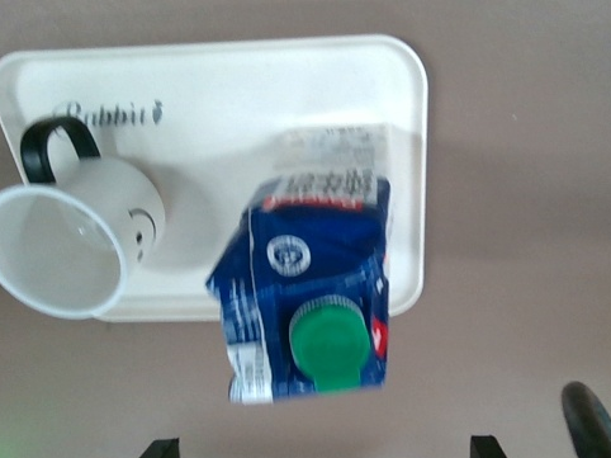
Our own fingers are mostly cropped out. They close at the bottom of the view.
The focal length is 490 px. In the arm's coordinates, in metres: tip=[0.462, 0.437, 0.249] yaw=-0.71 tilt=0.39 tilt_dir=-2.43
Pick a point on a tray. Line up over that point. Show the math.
Tray: pixel (204, 114)
Spot straight below the gripper: (334, 375)
Offset right in the picture ≈ -0.111 m
Offset up in the picture ≈ 0.057 m
Picture right, in the arm's axes = (cos(yaw), sin(yaw)) = (cos(-0.71), sin(-0.71)) = (0.758, -0.652)
Picture up, in the arm's axes = (-sin(yaw), cos(yaw)) = (0.652, 0.758)
Move = offset right * picture right + offset up * picture up = -0.111 * (0.758, -0.652) + 0.057 * (0.652, 0.758) = (-0.047, 0.116) m
New position = tip + move = (0.462, 0.437) + (-0.047, 0.116) = (0.415, 0.553) m
Distance to move = sqrt((-0.047)^2 + 0.116^2) = 0.125 m
Lined up to begin with (within 0.02 m)? 0.125 >= 0.02, so no
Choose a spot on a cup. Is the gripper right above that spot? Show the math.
Cup: pixel (64, 244)
Spot straight below the gripper: (334, 375)
Offset right in the picture ≈ -0.216 m
Offset up in the picture ≈ -0.026 m, ignoring height (the point only appears above the landing spot because of the viewpoint)
Picture right, in the arm's axes = (cos(yaw), sin(yaw)) = (cos(-0.71), sin(-0.71)) = (0.758, -0.652)
Picture up, in the arm's axes = (-sin(yaw), cos(yaw)) = (0.652, 0.758)
Move = offset right * picture right + offset up * picture up = -0.216 * (0.758, -0.652) + (-0.026) * (0.652, 0.758) = (-0.181, 0.121) m
New position = tip + move = (0.462, 0.437) + (-0.181, 0.121) = (0.281, 0.558) m
Distance to move = sqrt((-0.181)^2 + 0.121^2) = 0.218 m
Lined up (within 0.02 m)? 0.218 >= 0.02, so no
